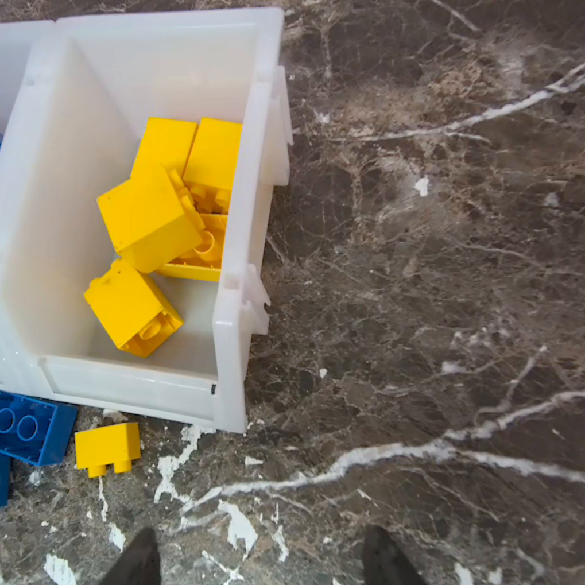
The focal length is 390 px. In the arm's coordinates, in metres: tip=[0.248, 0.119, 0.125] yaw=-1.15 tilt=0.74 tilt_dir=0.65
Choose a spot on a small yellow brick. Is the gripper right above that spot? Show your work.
Small yellow brick: pixel (107, 446)
Where the gripper would land: (299, 485)
Offset right in the image ~ -0.103 m
Offset up in the image ~ 0.020 m
Image right, in the arm's axes = (cos(yaw), sin(yaw)) = (cos(-1.15), sin(-1.15)) = (0.408, -0.913)
Image up, in the arm's axes = (-sin(yaw), cos(yaw)) = (0.913, 0.408)
Move = offset right * image right + offset up * image up = -0.103 * (0.408, -0.913) + 0.020 * (0.913, 0.408) = (-0.024, 0.102) m
Target = tip + move = (0.248, 0.119) + (-0.024, 0.102) = (0.224, 0.221) m
Length of the move = sqrt((-0.024)**2 + 0.102**2) = 0.105 m
Lined up (within 0.02 m)? 0.105 >= 0.02, so no
